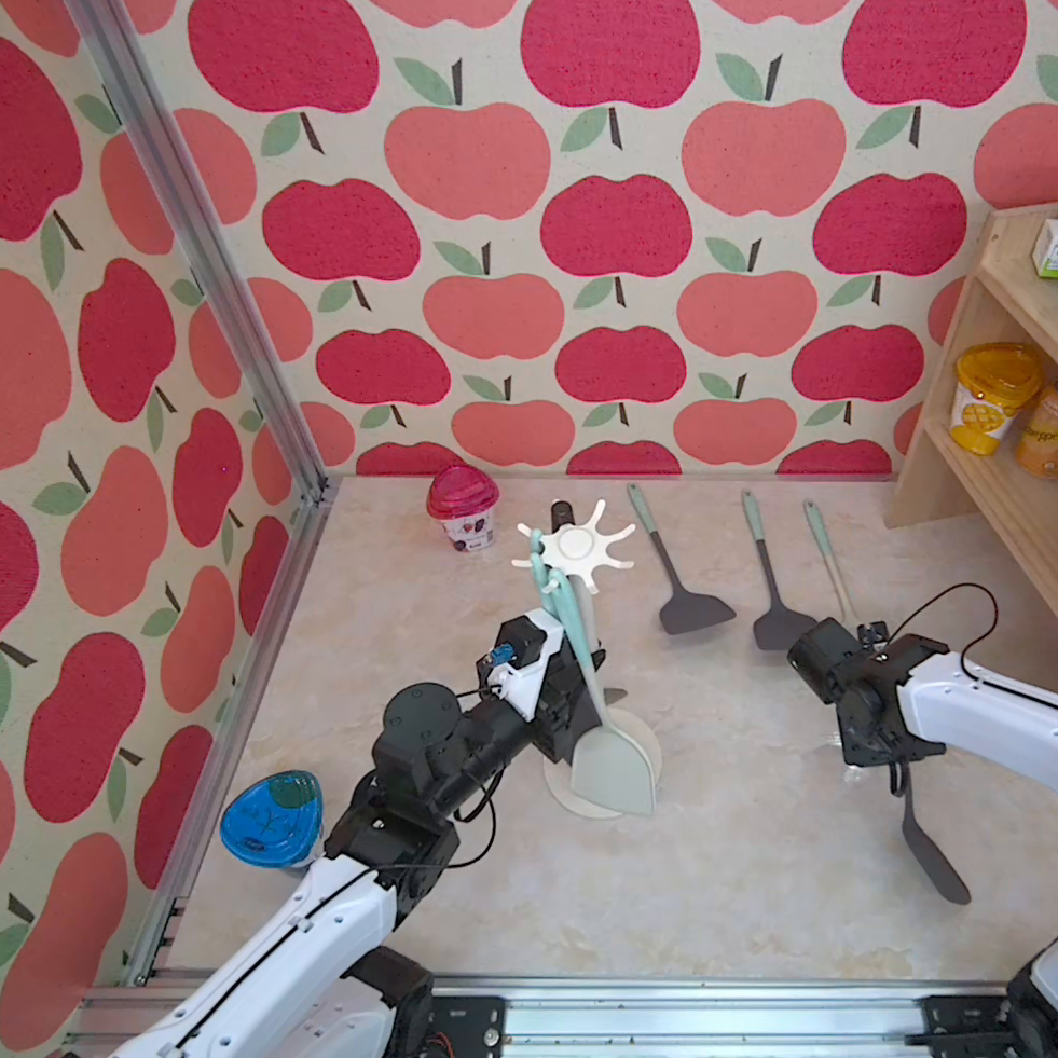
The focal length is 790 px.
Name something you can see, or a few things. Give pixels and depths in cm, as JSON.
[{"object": "yellow mango cup", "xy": [995, 379], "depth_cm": 90.9}, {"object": "pink lid yogurt cup", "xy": [461, 498], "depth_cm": 107.2}, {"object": "blue plastic bowl", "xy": [274, 820], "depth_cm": 79.2}, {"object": "orange schweppes can", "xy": [1053, 435], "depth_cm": 88.4}, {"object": "wooden shelf unit", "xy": [1000, 449], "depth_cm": 96.3}]
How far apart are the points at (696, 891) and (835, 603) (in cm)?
42.9
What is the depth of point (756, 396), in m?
1.167
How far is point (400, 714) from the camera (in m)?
0.592
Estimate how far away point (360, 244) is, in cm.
98.1
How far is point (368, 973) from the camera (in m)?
0.664
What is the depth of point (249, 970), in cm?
48.9
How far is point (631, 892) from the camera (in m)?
0.846
